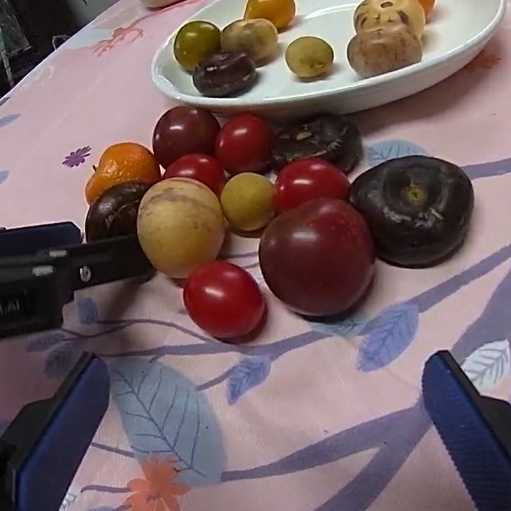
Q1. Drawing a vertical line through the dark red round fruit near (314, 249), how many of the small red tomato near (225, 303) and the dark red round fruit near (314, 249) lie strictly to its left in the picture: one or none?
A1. One

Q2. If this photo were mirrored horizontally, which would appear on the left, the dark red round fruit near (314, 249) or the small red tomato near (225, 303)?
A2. The dark red round fruit

